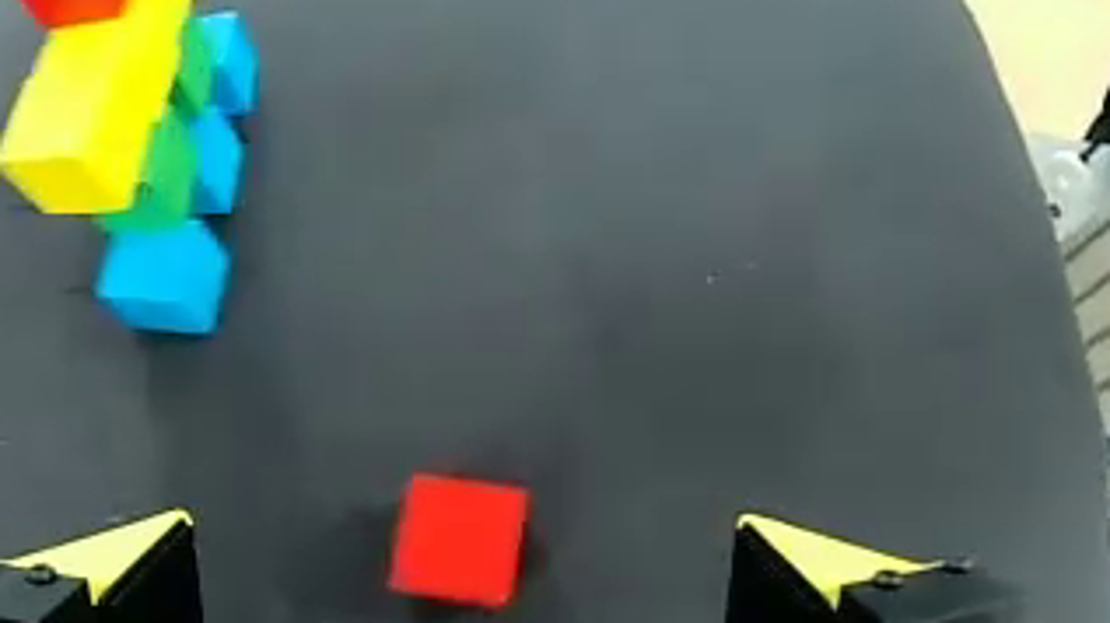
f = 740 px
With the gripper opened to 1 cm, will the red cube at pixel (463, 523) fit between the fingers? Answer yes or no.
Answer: No
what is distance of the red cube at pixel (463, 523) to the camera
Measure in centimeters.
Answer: 18.0
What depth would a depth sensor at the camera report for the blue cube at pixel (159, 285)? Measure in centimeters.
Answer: 21.9
